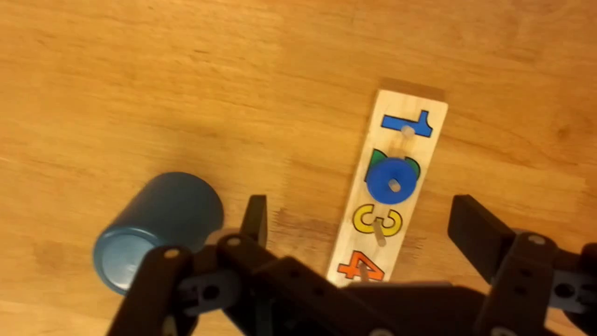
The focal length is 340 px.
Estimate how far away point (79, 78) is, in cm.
28.2
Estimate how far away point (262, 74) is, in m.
0.27
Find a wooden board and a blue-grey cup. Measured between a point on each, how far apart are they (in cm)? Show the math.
Wooden board: pixel (403, 100), depth ≈ 26.7 cm
Blue-grey cup: pixel (172, 210), depth ≈ 24.3 cm
Offset across the image ≈ 19.0 cm
Depth offset = 26.7 − 24.3 = 2.4 cm
Straight-line distance = √(offset across the image² + depth offset²) = √(19.0² + 2.4²) = 19.2 cm
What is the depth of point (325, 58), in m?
0.27
